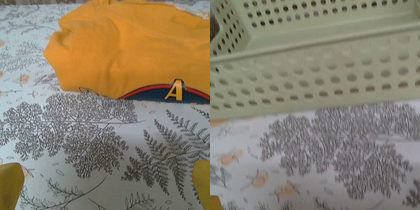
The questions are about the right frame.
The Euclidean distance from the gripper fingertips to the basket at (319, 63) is 0.134 m.
